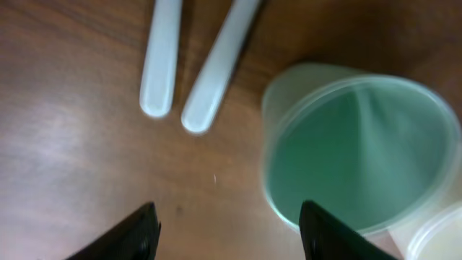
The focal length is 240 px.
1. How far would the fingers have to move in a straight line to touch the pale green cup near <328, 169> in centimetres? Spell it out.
seven centimetres
